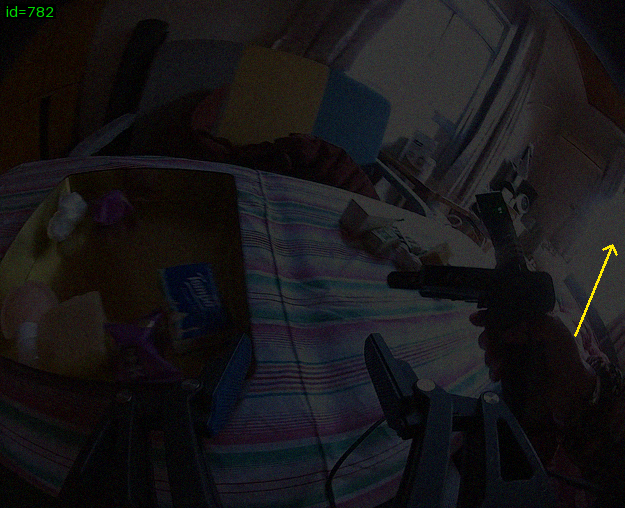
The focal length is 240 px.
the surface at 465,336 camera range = 0.33m
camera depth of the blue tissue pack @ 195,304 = 0.17m
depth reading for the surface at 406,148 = 1.19m
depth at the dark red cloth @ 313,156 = 0.64m
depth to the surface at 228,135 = 0.81m
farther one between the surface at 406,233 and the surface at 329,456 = the surface at 406,233
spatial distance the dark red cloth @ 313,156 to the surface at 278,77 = 0.47m
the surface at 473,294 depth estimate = 0.17m
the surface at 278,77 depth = 0.72m
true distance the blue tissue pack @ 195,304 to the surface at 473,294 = 0.23m
